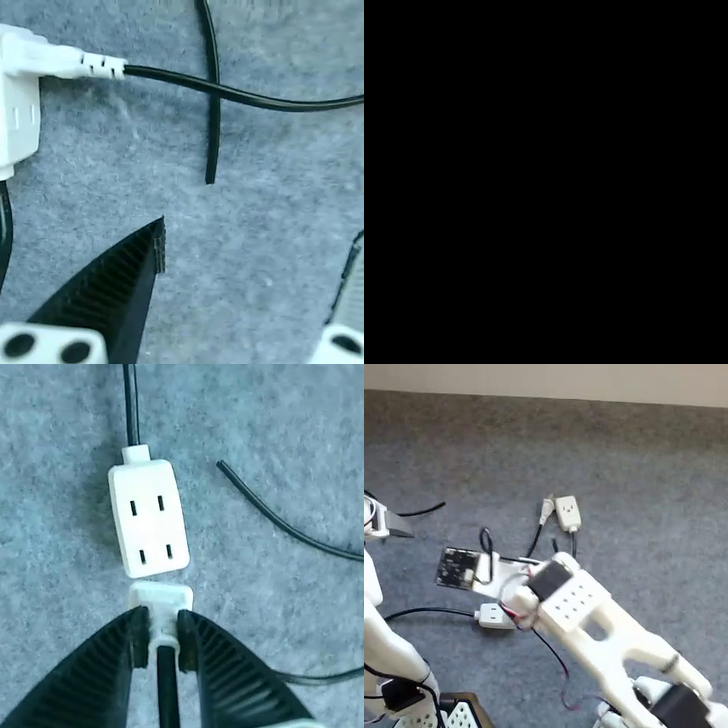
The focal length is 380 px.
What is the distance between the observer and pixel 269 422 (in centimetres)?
18.3

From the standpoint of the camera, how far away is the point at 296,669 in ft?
0.69

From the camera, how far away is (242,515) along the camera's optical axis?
0.620 feet

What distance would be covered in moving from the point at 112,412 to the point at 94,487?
0.04m

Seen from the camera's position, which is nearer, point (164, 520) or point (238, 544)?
point (164, 520)

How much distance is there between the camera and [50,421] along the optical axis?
16.8 cm

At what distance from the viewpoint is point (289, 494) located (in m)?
0.19

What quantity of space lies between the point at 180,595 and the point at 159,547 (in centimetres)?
3.7

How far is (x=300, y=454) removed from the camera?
0.617 feet

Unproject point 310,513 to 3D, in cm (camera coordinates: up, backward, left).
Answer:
(1.6, -19.5, -6.6)

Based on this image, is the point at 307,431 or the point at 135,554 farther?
the point at 307,431

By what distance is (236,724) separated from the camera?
0.263ft

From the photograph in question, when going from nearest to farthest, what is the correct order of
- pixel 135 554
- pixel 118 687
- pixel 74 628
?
pixel 118 687, pixel 135 554, pixel 74 628

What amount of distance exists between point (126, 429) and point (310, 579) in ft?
0.39

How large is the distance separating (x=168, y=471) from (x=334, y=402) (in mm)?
92

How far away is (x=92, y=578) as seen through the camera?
0.18m

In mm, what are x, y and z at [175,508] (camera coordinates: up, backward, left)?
(16, -165, 3)

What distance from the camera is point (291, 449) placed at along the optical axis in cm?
18.7

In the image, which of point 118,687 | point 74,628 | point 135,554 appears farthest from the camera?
point 74,628

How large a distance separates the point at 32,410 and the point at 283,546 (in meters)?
0.13

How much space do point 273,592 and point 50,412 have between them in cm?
13.7

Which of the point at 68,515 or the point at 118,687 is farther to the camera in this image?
the point at 68,515

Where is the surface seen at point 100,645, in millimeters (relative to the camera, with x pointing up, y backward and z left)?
(-27, -103, 22)
